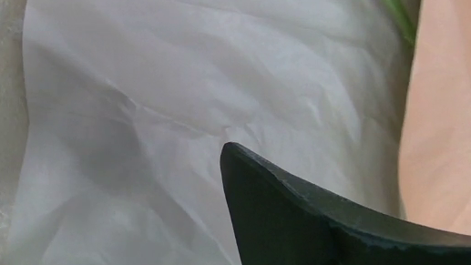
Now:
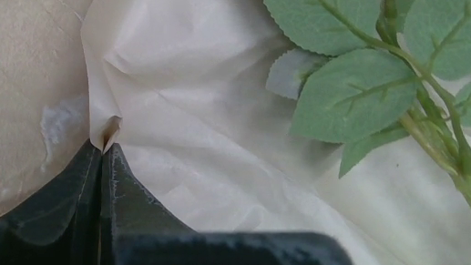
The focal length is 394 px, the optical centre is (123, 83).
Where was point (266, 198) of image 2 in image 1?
out of view
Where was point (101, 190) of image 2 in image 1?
on the gripper
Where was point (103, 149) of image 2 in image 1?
on the gripper
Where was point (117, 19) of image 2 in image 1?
out of view
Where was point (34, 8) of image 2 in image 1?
out of view
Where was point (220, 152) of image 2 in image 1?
out of view
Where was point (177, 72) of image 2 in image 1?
out of view
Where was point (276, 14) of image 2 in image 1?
out of view
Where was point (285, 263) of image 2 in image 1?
on the gripper
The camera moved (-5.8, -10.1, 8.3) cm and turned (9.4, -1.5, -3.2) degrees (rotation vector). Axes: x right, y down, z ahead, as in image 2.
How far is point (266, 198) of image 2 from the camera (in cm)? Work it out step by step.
Match in image 1: out of view, so can't triangulate
Depth by eye ≈ 15.1 cm
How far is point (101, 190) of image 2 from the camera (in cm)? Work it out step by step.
Match in image 1: it moves with the camera, so can't triangulate
Depth by eye ≈ 9.5 cm
